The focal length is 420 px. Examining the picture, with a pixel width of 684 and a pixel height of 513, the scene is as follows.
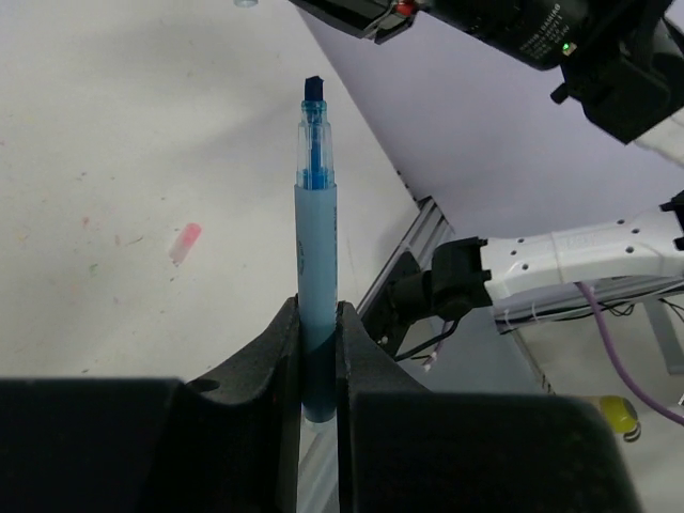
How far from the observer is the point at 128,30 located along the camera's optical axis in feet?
1.372

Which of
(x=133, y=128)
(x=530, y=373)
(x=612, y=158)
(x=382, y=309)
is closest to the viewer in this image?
(x=133, y=128)

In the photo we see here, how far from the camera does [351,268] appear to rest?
0.566m

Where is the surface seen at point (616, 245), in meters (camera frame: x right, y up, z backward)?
(0.284, 0.014, -0.426)

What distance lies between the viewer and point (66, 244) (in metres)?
0.316

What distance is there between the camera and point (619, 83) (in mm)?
261

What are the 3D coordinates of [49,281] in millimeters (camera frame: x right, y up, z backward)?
(-210, -16, -299)

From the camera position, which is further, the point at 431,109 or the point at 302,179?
the point at 431,109

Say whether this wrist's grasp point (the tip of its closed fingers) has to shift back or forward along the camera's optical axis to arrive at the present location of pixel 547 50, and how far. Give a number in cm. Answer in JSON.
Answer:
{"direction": "forward", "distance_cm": 11.1}

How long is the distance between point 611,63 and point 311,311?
0.258 m

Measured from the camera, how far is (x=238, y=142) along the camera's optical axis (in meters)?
0.483

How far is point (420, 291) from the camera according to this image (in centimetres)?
55.0

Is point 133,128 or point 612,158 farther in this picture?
point 612,158

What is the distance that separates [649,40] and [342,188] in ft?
1.333

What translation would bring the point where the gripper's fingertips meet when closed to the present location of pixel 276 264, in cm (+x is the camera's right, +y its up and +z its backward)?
(-6.6, 1.2, -31.9)

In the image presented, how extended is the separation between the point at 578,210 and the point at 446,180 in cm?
23.1

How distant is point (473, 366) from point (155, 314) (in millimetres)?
568

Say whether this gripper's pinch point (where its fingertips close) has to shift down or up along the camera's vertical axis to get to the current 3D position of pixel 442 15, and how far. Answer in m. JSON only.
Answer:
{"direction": "up", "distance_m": 0.161}

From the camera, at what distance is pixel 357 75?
2.458 feet

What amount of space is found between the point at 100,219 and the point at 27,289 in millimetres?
78

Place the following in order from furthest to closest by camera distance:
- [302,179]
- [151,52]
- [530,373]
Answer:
[530,373], [151,52], [302,179]

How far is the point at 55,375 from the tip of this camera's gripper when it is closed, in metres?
0.242

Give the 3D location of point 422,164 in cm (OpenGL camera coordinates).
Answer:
(15.4, 17.9, -78.5)

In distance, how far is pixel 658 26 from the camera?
0.250 meters

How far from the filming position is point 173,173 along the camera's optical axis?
15.94 inches

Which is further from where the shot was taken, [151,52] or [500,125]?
[500,125]

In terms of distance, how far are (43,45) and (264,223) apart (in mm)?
250
